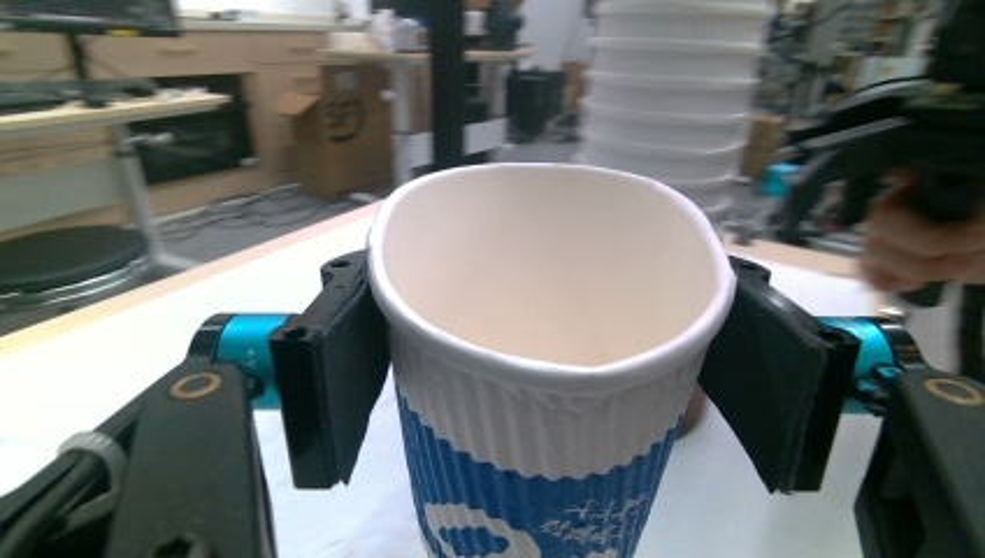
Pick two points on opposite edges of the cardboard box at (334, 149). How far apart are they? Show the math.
Real size ≈ 61.3 cm
Edges: (328, 65), (338, 195)
Apparent size = √((338 − 328)² + (195 − 65)²) = 130 px
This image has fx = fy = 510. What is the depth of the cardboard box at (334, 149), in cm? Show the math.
Depth = focal length × real size ÷ apparent size = 510 × 61.3 ÷ 130 = 240.5 cm
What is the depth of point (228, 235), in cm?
211.7
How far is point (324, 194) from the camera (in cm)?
256.7
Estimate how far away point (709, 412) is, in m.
0.302
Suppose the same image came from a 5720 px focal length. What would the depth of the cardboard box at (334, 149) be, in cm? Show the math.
Depth = focal length × real size ÷ apparent size = 5720 × 61.3 ÷ 130 = 2697.2 cm
